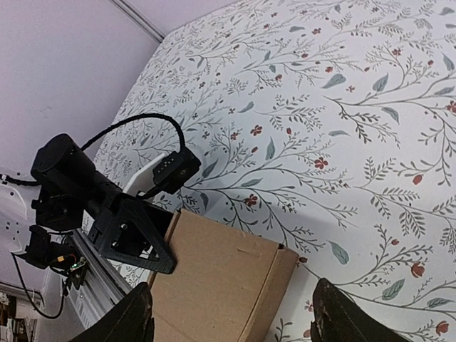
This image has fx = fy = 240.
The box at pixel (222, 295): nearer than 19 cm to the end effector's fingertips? Yes.
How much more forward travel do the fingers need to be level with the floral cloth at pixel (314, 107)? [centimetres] 21.9 cm.
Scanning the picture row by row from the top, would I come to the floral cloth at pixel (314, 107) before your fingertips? Yes.
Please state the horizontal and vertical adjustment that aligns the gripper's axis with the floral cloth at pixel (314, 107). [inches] Right by 4.1 in, then up by 1.6 in.
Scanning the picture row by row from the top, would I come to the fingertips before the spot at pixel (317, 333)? Yes.
